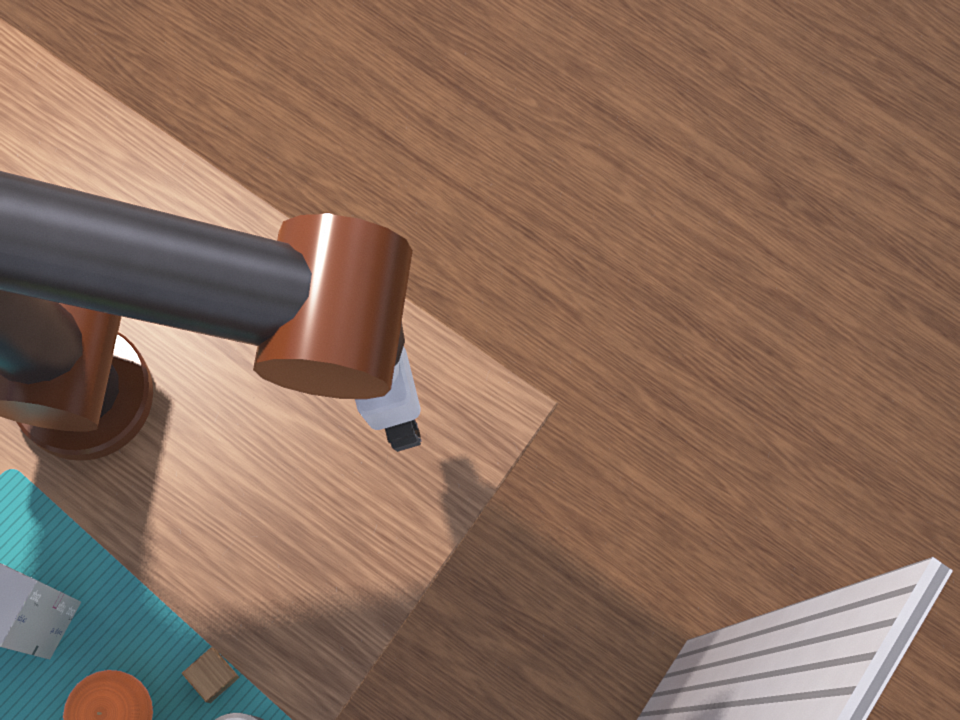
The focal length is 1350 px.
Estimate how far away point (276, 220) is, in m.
1.45
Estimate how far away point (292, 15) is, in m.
2.32
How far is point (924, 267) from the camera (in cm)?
227.7
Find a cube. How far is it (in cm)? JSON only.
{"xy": [210, 675], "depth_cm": 127.8}
